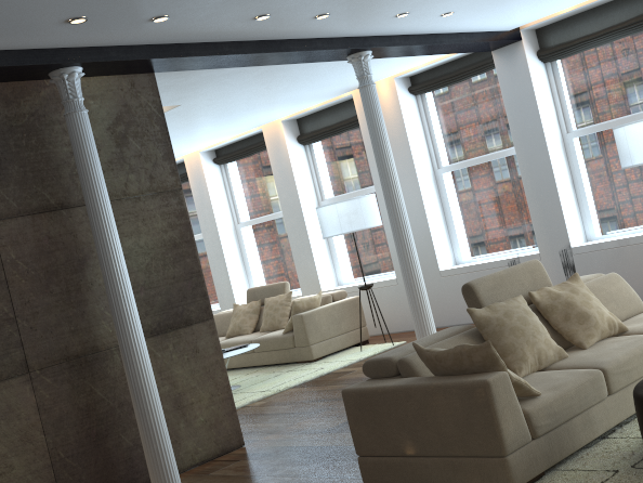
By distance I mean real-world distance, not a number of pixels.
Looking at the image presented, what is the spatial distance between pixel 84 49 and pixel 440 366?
3.27 m

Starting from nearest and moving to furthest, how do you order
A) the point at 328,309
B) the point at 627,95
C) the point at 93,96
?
the point at 93,96 → the point at 627,95 → the point at 328,309

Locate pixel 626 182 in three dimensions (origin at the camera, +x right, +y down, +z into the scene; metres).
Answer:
(3.12, -0.60, 9.81)

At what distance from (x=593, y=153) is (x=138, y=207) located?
521 centimetres

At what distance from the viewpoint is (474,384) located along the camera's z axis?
4537 mm

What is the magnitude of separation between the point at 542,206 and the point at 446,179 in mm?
1557

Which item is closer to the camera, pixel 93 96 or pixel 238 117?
pixel 93 96

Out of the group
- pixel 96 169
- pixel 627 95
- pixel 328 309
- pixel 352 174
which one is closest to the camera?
pixel 96 169

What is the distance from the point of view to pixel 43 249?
21.0 feet

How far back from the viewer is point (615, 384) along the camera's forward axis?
5220mm

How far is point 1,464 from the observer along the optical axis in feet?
19.6

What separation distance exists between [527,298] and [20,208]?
334cm

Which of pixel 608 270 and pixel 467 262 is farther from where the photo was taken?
pixel 467 262

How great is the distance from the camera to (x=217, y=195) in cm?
1416

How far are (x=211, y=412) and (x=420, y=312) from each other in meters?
2.25

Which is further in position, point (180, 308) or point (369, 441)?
point (180, 308)

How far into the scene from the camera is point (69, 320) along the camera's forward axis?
21.1ft

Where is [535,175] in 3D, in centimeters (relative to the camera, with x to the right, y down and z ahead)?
(226, -69, 1016)

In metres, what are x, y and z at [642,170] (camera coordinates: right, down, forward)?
(3.23, -0.71, 9.67)

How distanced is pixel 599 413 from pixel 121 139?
3837 millimetres

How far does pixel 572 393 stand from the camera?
492 cm

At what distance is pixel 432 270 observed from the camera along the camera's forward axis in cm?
1136

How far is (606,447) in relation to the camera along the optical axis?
4.92m
